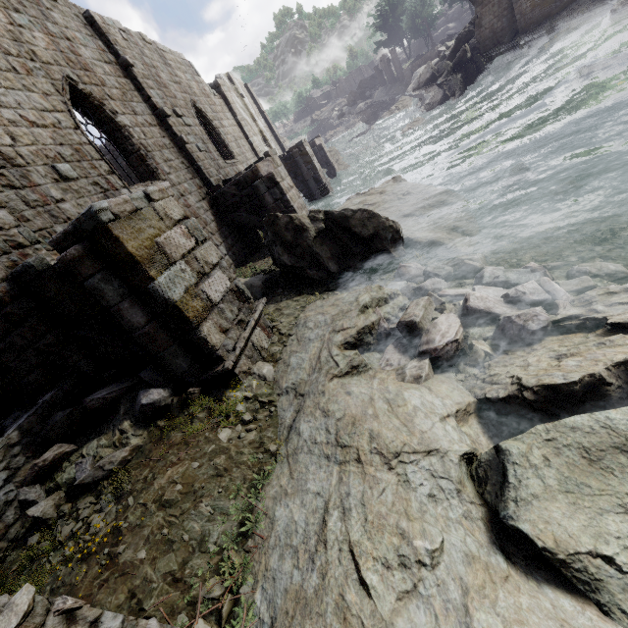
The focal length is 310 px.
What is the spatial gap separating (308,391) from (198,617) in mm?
2909

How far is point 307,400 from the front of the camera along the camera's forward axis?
4.91m

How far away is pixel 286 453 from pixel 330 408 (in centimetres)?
85

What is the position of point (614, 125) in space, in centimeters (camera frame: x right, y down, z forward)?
(1058, -665, 1105)

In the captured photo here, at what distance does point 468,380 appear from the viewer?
4.71 m

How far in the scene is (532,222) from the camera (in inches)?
317

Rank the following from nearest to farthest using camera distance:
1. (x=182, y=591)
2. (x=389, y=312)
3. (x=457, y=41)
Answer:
1. (x=182, y=591)
2. (x=389, y=312)
3. (x=457, y=41)

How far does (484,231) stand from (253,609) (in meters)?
9.22

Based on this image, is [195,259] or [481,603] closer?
[481,603]

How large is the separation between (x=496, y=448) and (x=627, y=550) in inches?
40.1

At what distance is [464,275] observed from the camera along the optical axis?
6.93 m

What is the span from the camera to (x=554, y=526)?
239cm

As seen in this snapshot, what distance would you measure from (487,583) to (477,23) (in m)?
44.0

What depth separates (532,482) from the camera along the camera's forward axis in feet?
8.70

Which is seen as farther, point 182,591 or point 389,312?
point 389,312

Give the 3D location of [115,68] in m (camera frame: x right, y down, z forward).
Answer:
(-6.83, -8.45, 10.79)

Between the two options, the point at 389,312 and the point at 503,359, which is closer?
the point at 503,359

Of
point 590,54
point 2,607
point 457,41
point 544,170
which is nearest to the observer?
point 2,607

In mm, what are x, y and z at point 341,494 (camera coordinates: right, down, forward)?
(295, 1898, 3311)

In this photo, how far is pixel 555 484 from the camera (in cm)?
257

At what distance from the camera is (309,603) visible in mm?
2633

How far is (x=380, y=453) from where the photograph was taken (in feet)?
11.4

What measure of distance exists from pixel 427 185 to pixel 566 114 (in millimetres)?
8138
